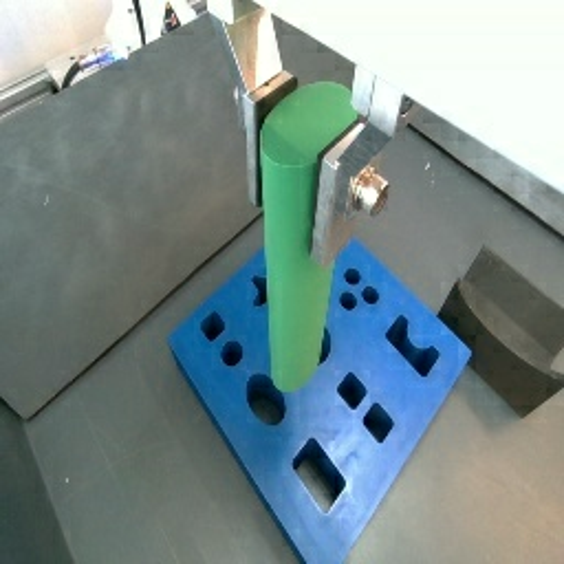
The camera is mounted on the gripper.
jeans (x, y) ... Jeans not visible
pixel of the blue block ... [333, 375]
the spot at [516, 540] depth ... 32.8 cm
depth reading for the spot at [51, 95] ... 35.6 cm
